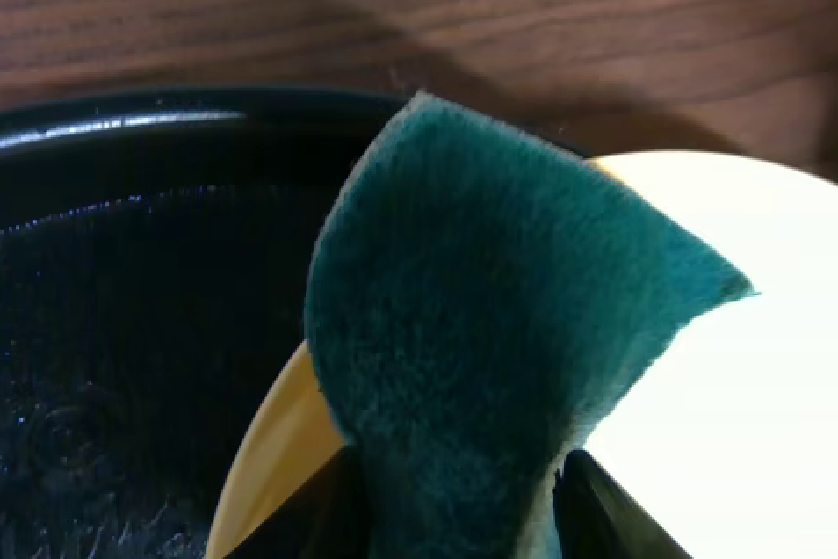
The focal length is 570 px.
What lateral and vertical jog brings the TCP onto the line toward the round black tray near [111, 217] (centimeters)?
7.4 centimeters to the left and 3.1 centimeters up

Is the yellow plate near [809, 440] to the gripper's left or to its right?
right

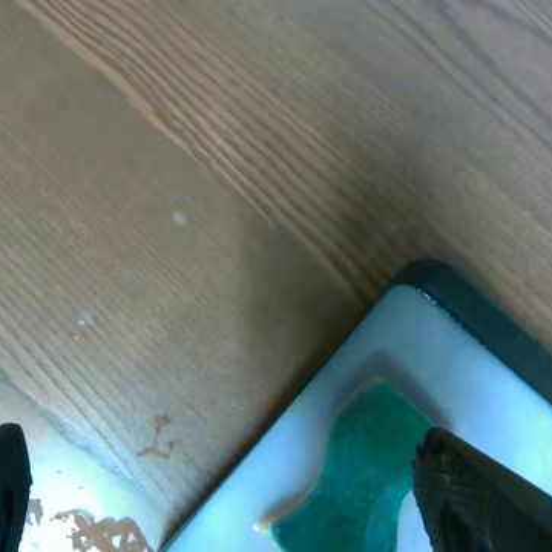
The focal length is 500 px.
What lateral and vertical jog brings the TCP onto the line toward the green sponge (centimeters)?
6.8 centimeters to the right and 17.0 centimeters down

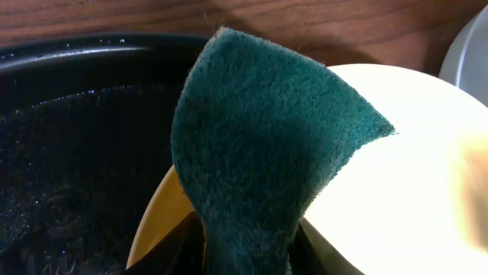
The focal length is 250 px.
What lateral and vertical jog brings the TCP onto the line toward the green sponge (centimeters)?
0.8 centimeters to the right and 4.7 centimeters up

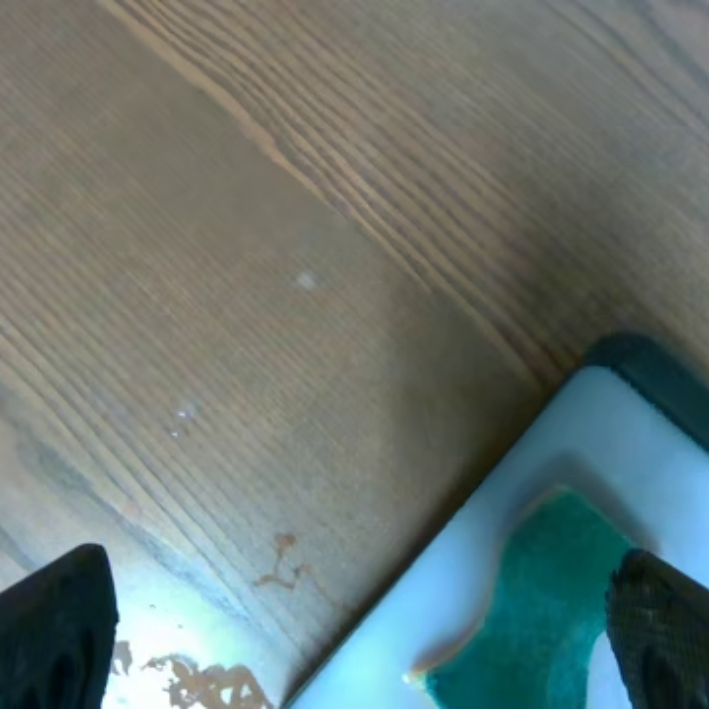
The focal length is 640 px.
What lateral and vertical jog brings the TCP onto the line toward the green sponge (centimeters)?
6.8 centimeters to the right and 17.0 centimeters down

